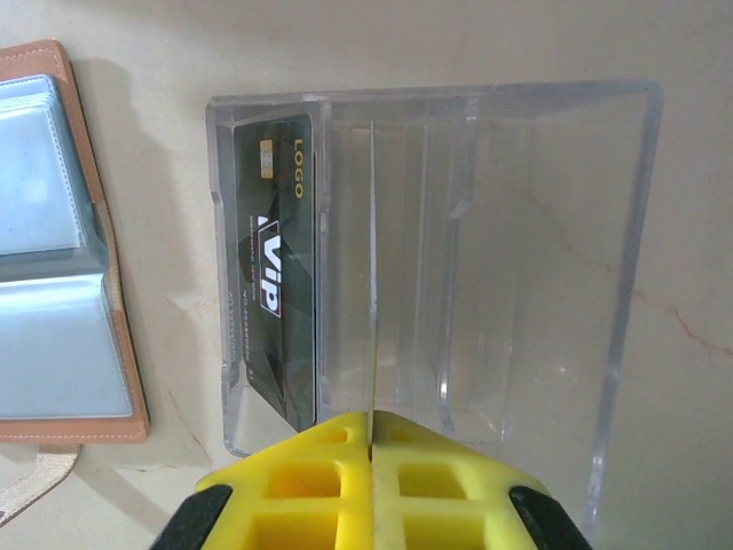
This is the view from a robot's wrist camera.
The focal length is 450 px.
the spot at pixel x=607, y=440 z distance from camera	0.160 m
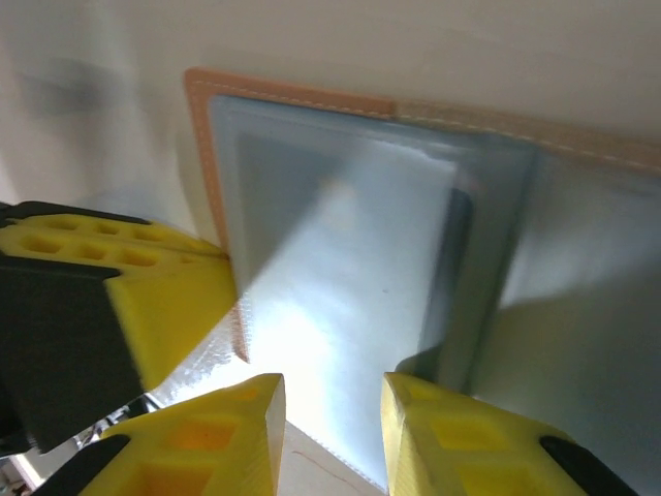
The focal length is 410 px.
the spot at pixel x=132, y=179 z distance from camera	0.154 m
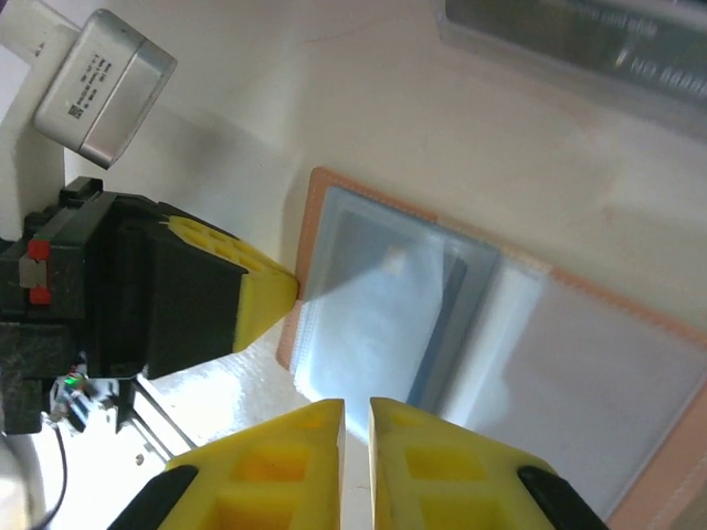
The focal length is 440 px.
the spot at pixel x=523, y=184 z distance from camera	0.139 m
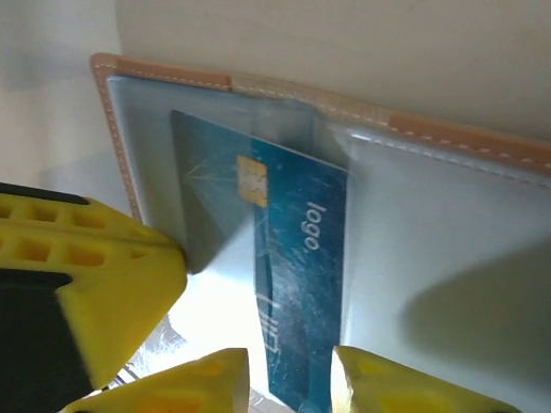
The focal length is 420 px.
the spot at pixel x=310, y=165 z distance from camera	0.089 m
